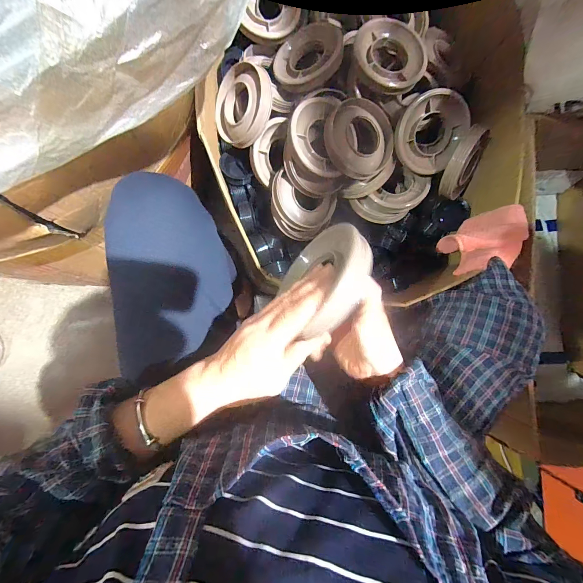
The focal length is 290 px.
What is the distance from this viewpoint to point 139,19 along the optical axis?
18.5 cm

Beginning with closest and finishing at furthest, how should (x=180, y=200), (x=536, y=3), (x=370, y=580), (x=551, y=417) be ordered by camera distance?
(x=370, y=580) < (x=180, y=200) < (x=536, y=3) < (x=551, y=417)

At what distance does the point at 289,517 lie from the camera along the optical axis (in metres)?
0.187

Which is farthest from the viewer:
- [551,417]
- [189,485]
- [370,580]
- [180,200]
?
[551,417]

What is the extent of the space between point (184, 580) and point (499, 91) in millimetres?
778

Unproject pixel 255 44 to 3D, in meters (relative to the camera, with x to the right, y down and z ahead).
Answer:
(-0.065, -0.452, 0.531)

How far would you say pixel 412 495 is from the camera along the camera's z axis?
21.6 centimetres

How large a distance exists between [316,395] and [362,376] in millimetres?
100

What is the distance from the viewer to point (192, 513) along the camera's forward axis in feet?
0.574

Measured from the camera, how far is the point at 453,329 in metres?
0.400

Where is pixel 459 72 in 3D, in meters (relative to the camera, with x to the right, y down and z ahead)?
(0.346, -0.451, 0.597)

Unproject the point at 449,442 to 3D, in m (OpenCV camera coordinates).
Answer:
(0.154, 0.147, 0.283)

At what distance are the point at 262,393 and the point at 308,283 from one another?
0.111 meters

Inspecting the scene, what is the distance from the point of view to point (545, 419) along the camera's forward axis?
0.832 m

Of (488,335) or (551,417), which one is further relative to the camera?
(551,417)

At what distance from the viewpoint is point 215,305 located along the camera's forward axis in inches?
14.02

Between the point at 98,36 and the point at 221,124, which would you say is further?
the point at 221,124

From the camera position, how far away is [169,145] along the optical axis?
42.3cm

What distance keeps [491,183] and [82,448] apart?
2.318 feet

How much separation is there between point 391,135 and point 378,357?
1.364ft

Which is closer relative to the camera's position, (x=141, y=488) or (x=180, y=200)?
(x=141, y=488)

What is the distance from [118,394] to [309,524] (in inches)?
8.03

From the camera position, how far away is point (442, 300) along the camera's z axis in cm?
44.0
